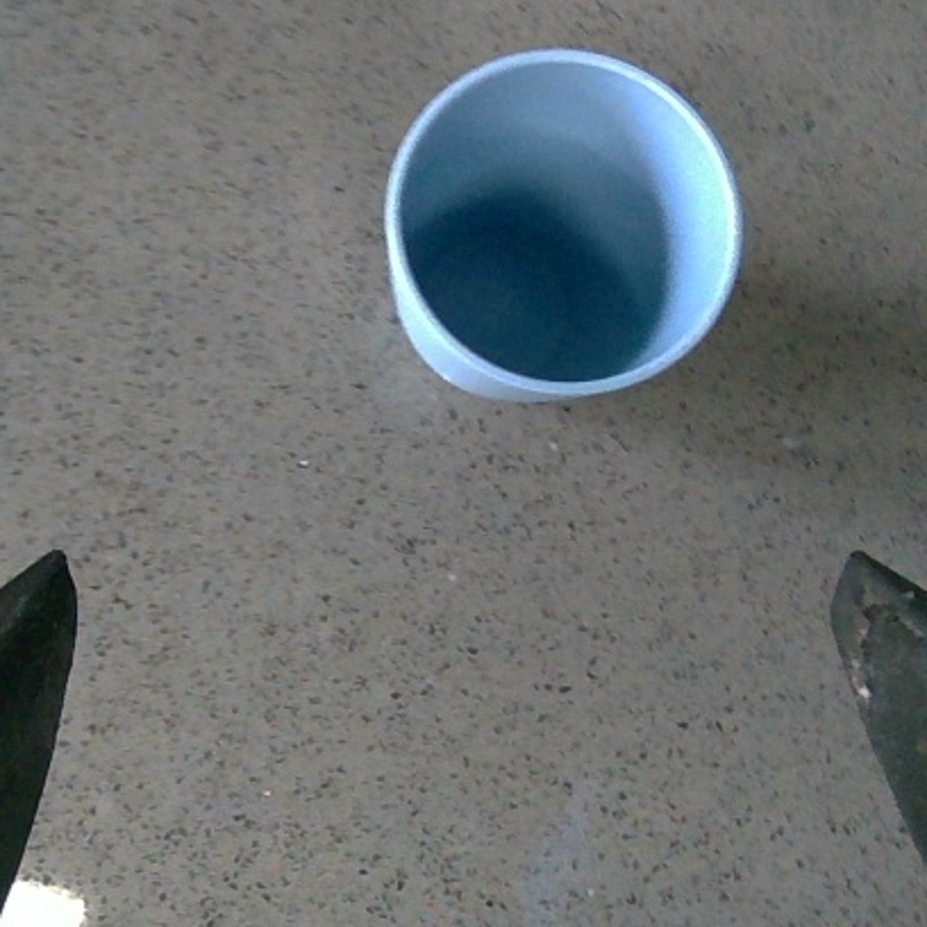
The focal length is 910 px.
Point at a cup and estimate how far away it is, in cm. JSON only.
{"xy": [566, 221], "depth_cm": 27.5}
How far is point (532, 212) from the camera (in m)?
0.280
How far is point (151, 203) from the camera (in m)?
0.304
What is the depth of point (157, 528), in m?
0.289
